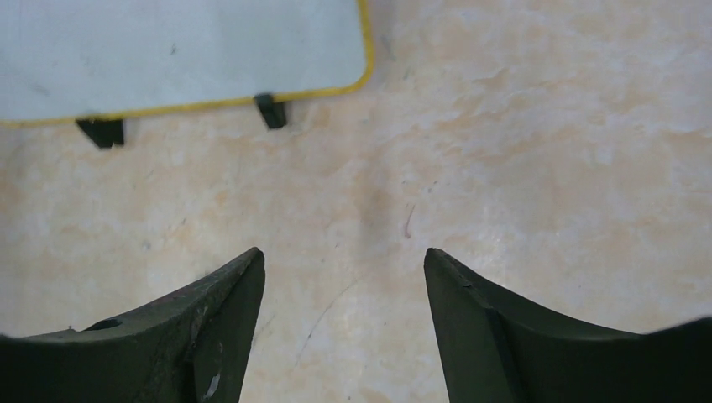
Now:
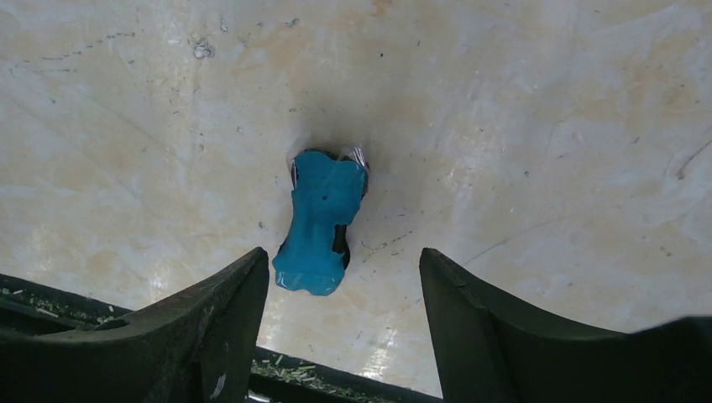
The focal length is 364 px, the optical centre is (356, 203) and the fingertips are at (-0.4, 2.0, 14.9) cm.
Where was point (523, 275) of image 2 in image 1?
[351, 326]
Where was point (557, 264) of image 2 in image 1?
[369, 310]
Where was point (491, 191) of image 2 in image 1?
[309, 277]
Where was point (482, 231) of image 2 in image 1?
[315, 301]
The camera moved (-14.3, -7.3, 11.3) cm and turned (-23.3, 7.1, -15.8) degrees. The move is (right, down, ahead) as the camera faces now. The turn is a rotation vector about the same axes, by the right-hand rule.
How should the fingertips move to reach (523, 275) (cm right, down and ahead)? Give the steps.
In image 1: (351, 326)
Lens distortion: small
With the camera's turn undone = (351, 326) rotated by (23.3, -7.1, 15.8) degrees = (295, 164)
Shift in x = 295 - 523 = -228 px
Pixels from centre = 295 - 356 = -61 px
Depth = (focal length · move right - pixels from centre · move ahead) / shift = (364 · (-14.3) - (-61) · 11.3) / (-228) = (-5205.2 - (-689.3)) / (-228) = -4515.9 / (-228) = 19.8 cm
Right of the camera = (x - centre x) · depth / focal length = (523 - 356) · 19.8 / 364 = 9.1 cm
Down from the camera = (y - centre y) · depth / focal length = (275 - 203) · 19.8 / 364 = 3.9 cm
From the fingertips = (right, down, depth) - fingertips = (9.1, 3.9, 19.8) - (-0.4, 2.0, 14.9) = (9.5, 1.9, 4.9) cm
Between the fingers? no
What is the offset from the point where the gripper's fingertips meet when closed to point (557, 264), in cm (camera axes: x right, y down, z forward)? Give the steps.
In image 1: (369, 310)
Lens distortion: small
With the camera's turn undone = (369, 310) rotated by (23.3, -7.1, 15.8) degrees = (315, 154)
Shift in x = 315 - 557 = -242 px
Pixels from centre = 315 - 356 = -41 px
Depth = (focal length · move right - pixels from centre · move ahead) / shift = (364 · (-14.3) - (-41) · 11.3) / (-242) = (-5205.2 - (-463.3)) / (-242) = -4741.9 / (-242) = 19.6 cm
Right of the camera ≈ 11.0 cm
Down from the camera ≈ 3.3 cm
From the fingertips = (right, down, depth) - fingertips = (11.0, 3.3, 19.6) - (-0.4, 2.0, 14.9) = (11.4, 1.3, 4.7) cm
Between the fingers? no
